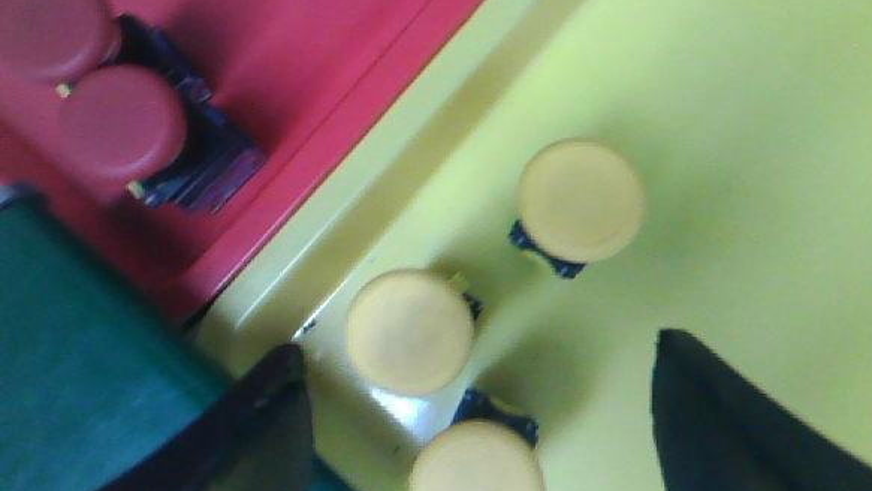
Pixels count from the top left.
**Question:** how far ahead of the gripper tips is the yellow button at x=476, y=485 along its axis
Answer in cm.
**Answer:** About 6.8 centimetres.

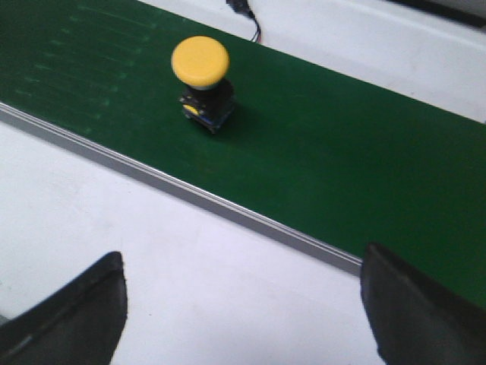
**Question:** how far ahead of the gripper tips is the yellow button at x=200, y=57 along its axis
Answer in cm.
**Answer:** About 15.3 centimetres.

